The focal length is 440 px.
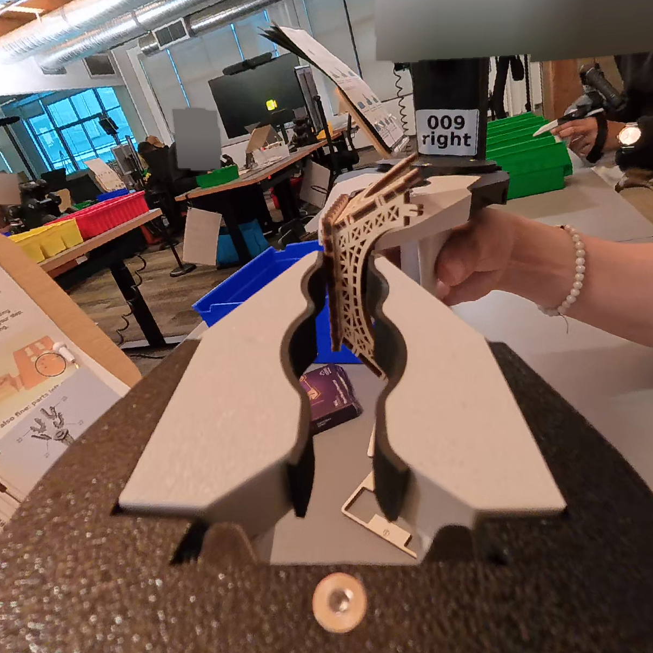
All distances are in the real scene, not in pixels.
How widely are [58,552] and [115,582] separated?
0.010 m

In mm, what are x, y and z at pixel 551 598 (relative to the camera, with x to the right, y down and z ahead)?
(27, 32, 52)

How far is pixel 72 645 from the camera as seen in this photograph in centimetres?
5.0

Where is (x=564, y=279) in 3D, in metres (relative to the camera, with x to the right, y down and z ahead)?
(0.174, -0.035, 0.308)

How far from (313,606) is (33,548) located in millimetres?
39

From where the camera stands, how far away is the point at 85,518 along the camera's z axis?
6.5 cm

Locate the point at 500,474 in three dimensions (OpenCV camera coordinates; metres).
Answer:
(0.028, 0.023, 0.069)

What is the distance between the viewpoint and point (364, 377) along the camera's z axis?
20.25 inches

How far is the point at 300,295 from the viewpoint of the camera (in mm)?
112

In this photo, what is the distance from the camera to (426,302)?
0.108 meters

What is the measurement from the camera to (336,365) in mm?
558

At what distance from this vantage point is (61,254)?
5.672 feet

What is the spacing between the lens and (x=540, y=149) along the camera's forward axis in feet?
2.919

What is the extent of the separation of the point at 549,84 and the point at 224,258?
8.841 ft

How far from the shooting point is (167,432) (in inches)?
3.04
